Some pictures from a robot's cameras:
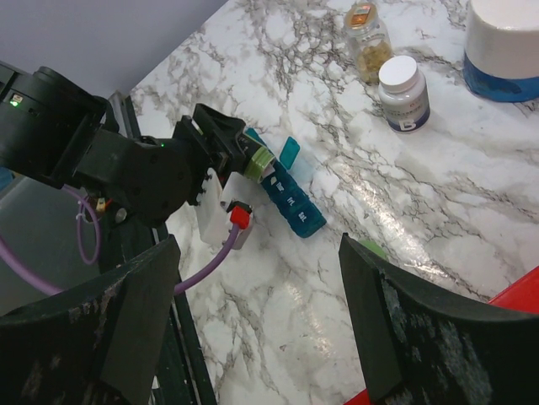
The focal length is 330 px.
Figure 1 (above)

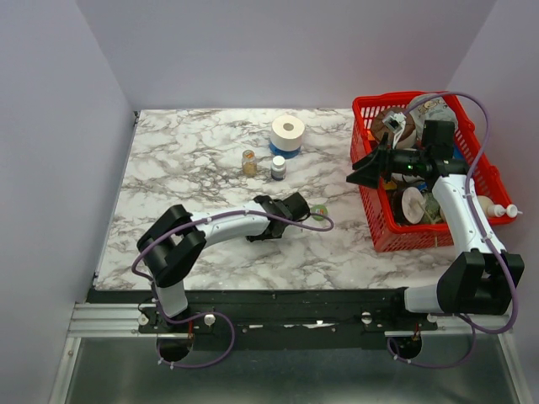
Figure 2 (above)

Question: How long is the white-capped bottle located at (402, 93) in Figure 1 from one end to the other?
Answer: 0.091 metres

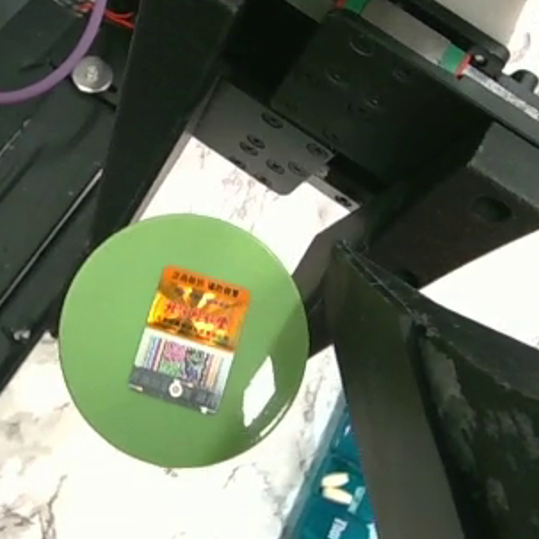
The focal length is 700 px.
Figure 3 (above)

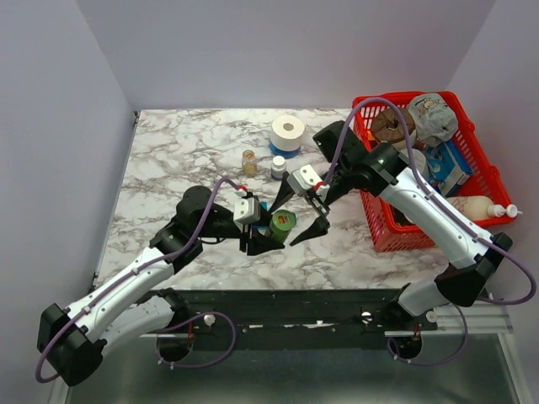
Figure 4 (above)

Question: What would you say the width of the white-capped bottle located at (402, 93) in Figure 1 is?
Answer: 0.049 metres

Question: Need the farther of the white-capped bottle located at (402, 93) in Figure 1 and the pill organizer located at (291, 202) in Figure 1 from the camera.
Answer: the pill organizer

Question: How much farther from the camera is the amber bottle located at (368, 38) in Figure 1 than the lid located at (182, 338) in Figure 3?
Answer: 0.264 metres

